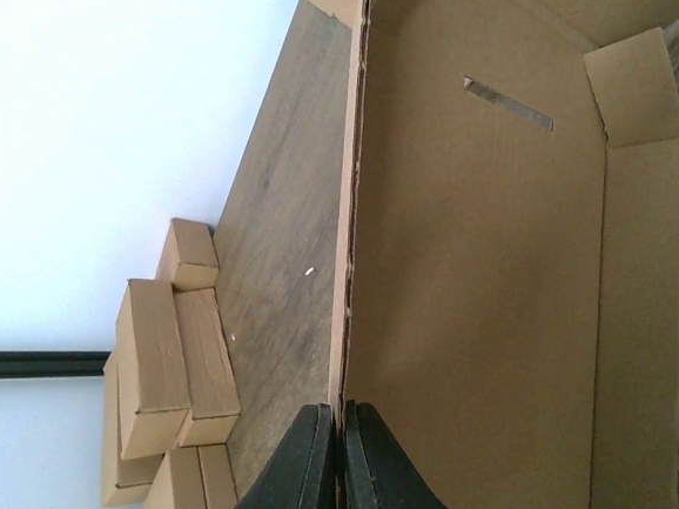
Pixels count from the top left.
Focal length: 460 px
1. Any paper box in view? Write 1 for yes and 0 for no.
1
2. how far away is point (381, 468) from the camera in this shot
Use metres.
approx. 0.064 metres
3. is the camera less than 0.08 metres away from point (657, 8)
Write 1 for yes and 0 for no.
0
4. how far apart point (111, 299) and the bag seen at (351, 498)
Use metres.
I'd need a view that shows the bag, and this one doesn't.
